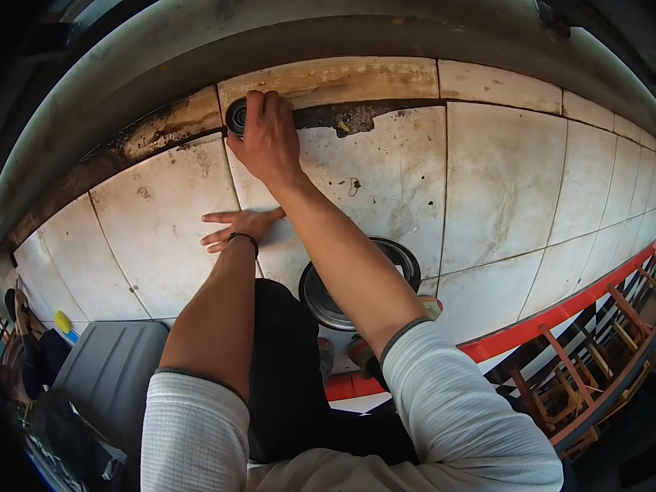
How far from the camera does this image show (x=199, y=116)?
0.377 metres

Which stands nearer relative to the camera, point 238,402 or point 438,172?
point 238,402

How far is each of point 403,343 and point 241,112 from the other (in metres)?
0.364

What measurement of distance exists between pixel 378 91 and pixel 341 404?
2.532 feet

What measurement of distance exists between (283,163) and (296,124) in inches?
5.08

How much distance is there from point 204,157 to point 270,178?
0.601 feet

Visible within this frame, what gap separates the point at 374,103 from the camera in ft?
1.273

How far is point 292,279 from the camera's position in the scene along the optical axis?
54.2 centimetres

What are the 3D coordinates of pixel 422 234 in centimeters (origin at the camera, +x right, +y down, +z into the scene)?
(20.1, -2.4, 51.1)

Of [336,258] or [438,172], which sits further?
[438,172]

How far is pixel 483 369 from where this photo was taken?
3.015 feet

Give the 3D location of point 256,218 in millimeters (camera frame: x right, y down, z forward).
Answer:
(-121, -45, 414)

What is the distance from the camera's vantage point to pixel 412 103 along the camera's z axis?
387 mm

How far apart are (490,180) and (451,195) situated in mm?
107

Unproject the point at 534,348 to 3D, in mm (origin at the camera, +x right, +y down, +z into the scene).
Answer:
(1765, 910, 1507)

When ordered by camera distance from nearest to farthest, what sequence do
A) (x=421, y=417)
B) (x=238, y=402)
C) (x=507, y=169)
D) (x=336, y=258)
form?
(x=238, y=402), (x=421, y=417), (x=336, y=258), (x=507, y=169)

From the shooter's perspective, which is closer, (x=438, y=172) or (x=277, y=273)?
(x=438, y=172)

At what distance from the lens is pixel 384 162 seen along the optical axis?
430 mm

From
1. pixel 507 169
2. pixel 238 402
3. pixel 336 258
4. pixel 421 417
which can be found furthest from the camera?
pixel 507 169

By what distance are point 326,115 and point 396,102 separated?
12.8 cm

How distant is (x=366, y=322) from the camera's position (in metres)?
0.272

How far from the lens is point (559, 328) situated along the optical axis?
1073 mm

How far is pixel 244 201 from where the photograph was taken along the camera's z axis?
0.450m
